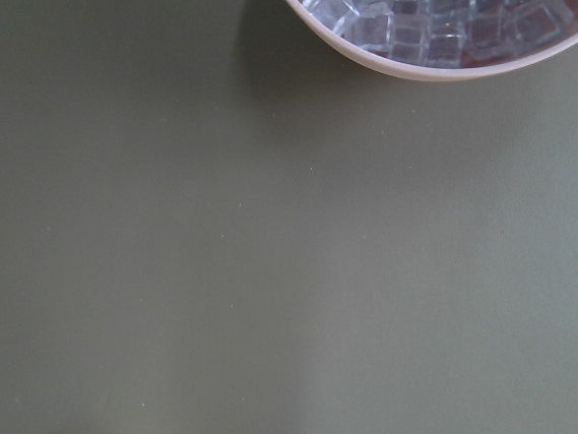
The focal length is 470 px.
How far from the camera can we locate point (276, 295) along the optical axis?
0.32 meters

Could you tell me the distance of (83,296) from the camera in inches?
13.04

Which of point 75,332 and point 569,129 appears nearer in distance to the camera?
point 569,129

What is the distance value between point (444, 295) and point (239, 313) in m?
0.14

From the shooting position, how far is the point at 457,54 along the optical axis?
0.845 ft

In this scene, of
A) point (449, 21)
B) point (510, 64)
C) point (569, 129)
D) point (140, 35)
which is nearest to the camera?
point (510, 64)

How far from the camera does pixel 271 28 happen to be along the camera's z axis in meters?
0.31

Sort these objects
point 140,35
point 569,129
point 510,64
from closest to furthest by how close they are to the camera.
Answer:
point 510,64, point 569,129, point 140,35

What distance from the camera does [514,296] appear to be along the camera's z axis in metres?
0.30

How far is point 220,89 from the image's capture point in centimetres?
31.8

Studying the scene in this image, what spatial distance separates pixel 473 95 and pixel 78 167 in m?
0.27

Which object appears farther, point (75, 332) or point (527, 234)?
point (75, 332)

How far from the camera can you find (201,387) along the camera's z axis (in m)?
0.32

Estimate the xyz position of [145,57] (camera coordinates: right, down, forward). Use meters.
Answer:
(-0.098, -0.109, 0.323)

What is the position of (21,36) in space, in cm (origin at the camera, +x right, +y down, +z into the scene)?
(-18.7, -12.7, 33.2)

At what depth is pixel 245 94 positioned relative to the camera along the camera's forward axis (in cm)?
31.7

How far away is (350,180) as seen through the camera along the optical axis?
1.021ft

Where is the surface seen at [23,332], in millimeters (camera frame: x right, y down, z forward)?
(-190, 83, 336)

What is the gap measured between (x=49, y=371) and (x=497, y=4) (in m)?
0.37

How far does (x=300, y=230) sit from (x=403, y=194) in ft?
0.24

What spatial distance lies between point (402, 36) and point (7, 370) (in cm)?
34.8

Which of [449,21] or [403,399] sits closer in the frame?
[449,21]

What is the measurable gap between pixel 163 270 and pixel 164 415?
10.1 cm
